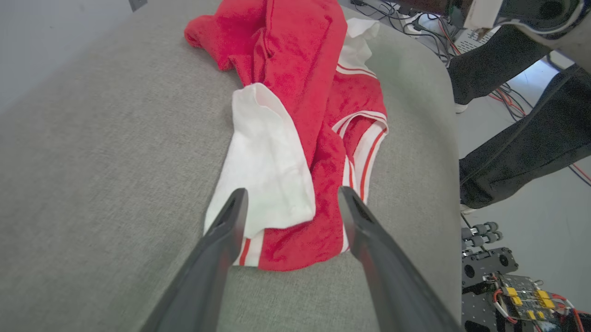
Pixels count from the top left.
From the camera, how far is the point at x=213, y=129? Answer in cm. The camera is 23.7 centimetres from the point at x=213, y=129.
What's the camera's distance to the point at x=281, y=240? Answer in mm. Somewhere near 189 millimetres.
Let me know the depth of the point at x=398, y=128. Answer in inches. That's 12.6 inches.
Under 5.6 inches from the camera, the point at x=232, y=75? nope
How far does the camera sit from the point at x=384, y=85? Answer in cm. Maybe 35.2 centimetres.
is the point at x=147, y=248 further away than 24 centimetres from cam nope
